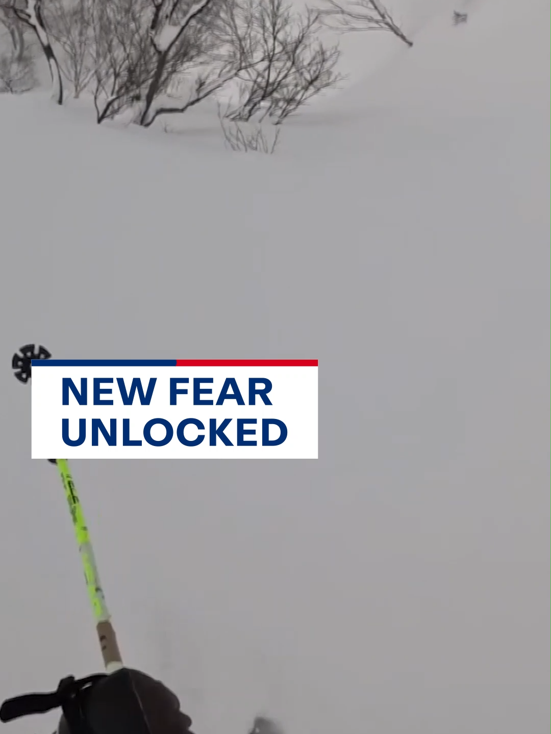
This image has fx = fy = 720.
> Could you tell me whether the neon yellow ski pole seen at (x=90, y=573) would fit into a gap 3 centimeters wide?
yes
